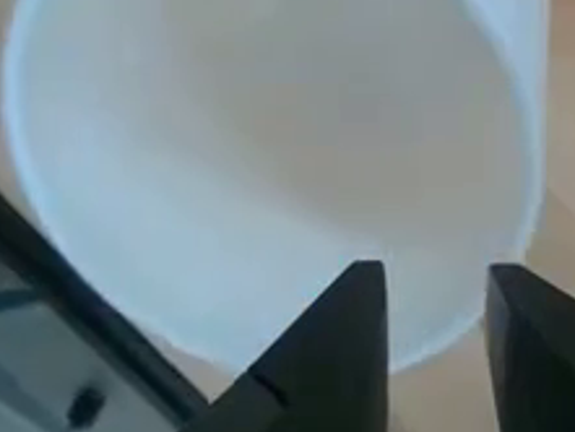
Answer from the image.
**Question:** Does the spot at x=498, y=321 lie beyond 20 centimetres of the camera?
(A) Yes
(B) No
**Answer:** (B) No

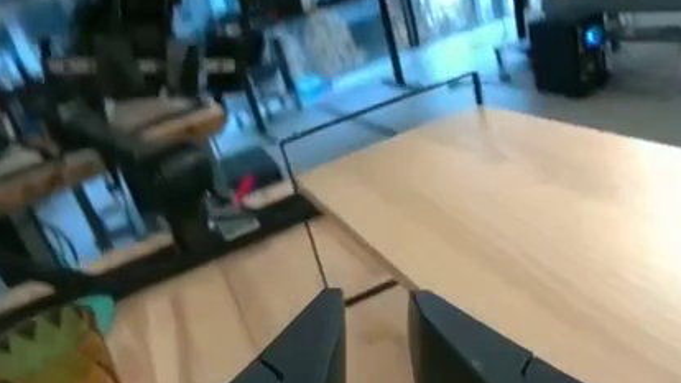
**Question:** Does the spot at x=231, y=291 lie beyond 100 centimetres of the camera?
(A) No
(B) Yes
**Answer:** (A) No

